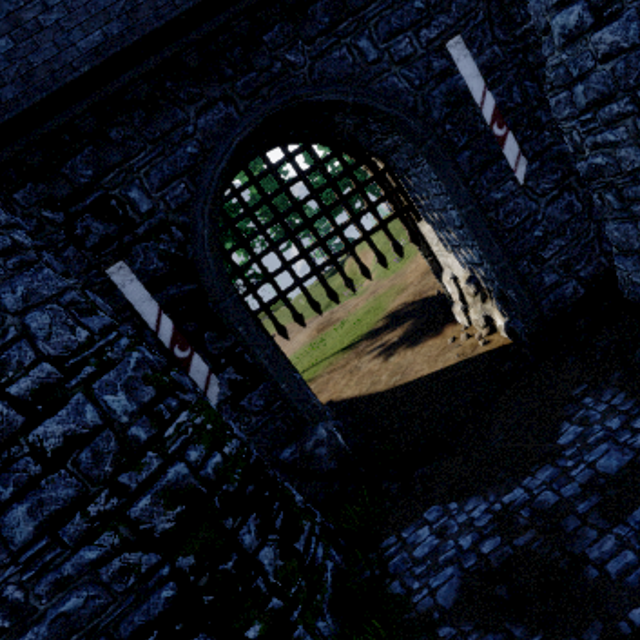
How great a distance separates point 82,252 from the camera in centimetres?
1041

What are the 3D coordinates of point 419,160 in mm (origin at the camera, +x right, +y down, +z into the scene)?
(2140, -3348, 12161)

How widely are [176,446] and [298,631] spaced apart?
2.95m

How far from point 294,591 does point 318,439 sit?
3601 millimetres

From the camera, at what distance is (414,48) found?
427 inches

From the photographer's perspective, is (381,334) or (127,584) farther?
(381,334)

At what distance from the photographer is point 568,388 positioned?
9749 millimetres

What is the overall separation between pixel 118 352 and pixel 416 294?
1487cm

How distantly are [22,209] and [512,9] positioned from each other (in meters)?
9.37

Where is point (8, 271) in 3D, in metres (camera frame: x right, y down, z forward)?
(-3.69, -0.57, 7.38)

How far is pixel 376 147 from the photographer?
1353 cm

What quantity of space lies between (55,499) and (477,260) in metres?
9.49

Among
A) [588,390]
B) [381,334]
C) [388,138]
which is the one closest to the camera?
[588,390]

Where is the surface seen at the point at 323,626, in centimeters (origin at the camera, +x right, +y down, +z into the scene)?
(7, 420, 786)

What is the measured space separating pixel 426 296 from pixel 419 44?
1039 cm

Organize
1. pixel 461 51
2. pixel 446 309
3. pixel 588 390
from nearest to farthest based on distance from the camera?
pixel 588 390
pixel 461 51
pixel 446 309

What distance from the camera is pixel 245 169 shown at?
13466 millimetres

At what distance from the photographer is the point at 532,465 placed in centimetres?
850

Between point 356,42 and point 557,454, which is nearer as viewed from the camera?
point 557,454

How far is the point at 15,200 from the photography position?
33.3 feet

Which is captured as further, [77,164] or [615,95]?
[77,164]

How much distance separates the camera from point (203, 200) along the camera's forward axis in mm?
10384

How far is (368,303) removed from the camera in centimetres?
2699
